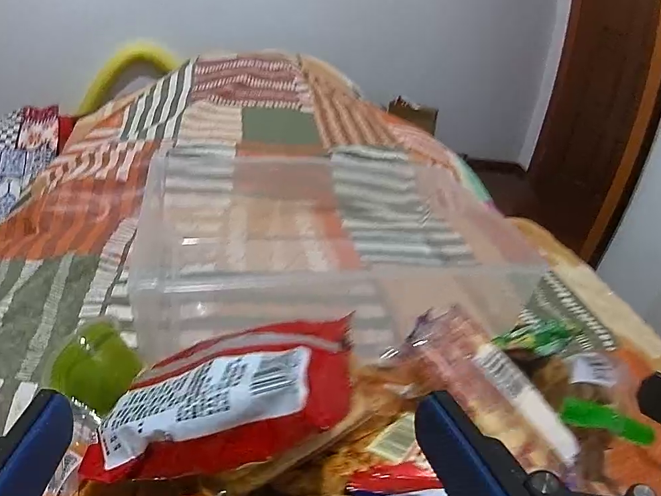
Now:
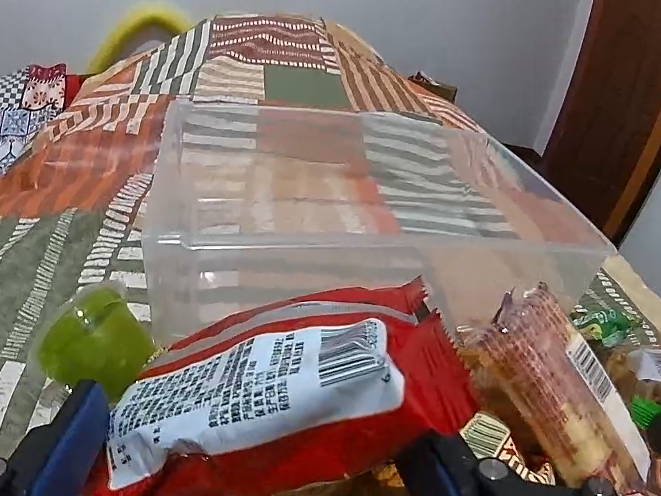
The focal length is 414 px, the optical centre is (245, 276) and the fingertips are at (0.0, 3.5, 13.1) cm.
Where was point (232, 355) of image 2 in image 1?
[197, 373]
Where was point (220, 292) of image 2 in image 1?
[198, 320]
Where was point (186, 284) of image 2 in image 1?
[168, 315]
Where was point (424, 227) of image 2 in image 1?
[384, 255]
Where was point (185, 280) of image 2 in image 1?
[167, 312]
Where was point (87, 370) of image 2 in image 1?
[88, 386]
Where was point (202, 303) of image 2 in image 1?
[183, 330]
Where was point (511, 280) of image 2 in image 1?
[463, 299]
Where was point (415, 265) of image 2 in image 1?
[370, 292]
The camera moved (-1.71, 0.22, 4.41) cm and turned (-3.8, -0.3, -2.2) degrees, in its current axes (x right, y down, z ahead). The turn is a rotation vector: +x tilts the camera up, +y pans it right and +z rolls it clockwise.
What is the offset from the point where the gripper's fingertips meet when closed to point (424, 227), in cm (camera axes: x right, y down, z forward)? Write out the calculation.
Match in image 1: (384, 255)
Lens distortion: too large to triangulate
Depth by eye ≈ 29.8 cm
Right of the camera ≈ 13.9 cm
Down from the camera ≈ -3.8 cm
From the fingertips = (right, down, depth) - fingertips = (13.9, -3.8, 29.8) - (0.0, 3.5, 13.1) = (13.9, -7.3, 16.7) cm
Would closing now pinch that exact spot? no
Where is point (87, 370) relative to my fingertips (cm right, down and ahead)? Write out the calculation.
Match in image 1: (88, 386)
Lens distortion: too large to triangulate
Depth by eye ≈ 15.5 cm
Right of the camera ≈ -6.4 cm
Down from the camera ≈ 3.8 cm
From the fingertips = (right, down, depth) - fingertips = (-6.4, 3.8, 15.5) - (0.0, 3.5, 13.1) = (-6.4, 0.3, 2.4) cm
Would closing now pinch that exact spot? no
